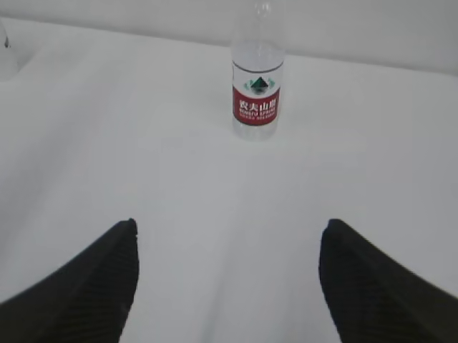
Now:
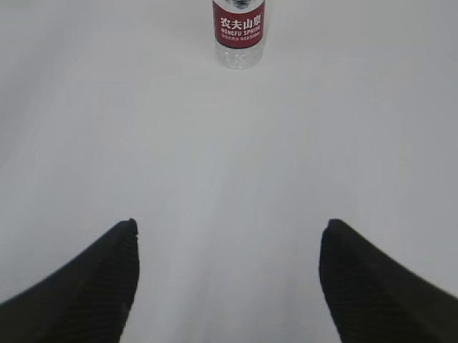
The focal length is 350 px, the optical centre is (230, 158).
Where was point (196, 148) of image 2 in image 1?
[211, 219]
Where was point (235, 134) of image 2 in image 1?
[248, 207]
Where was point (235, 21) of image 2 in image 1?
[253, 104]
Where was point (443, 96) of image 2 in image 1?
[447, 178]
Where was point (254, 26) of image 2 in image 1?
[269, 108]
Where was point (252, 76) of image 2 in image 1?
[266, 149]
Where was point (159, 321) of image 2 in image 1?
out of view
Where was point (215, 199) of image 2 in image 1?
[228, 272]
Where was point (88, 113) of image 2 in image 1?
[113, 179]
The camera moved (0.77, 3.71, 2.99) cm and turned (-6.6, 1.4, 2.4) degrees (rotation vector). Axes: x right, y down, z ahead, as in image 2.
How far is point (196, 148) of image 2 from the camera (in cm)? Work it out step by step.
Match in image 1: (211, 219)
Lens distortion: small
Corrected for the turn = (211, 219) rotated by (6.6, -1.4, -2.4) degrees = (204, 179)
Shift in y = 179 - 148 = 31 px
Pixels from centre = 179 - 158 = 21 px
Depth = (focal length · move down - pixels from centre · move ahead) / shift = (350 · 3.71 - 21 · 2.99) / 31 = (1298.5 - 62.79) / 31 = 1235.71 / 31 = 39.9 cm
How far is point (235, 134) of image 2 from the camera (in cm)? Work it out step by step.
Match in image 1: (248, 207)
Lens distortion: small
Corrected for the turn = (248, 207) rotated by (6.6, -1.4, -2.4) degrees = (240, 166)
Shift in y = 166 - 134 = 32 px
Pixels from centre = 166 - 158 = 8 px
Depth = (focal length · move down - pixels from centre · move ahead) / shift = (350 · 3.71 - 8 · 2.99) / 32 = (1298.5 - 23.92) / 32 = 1274.58 / 32 = 39.8 cm
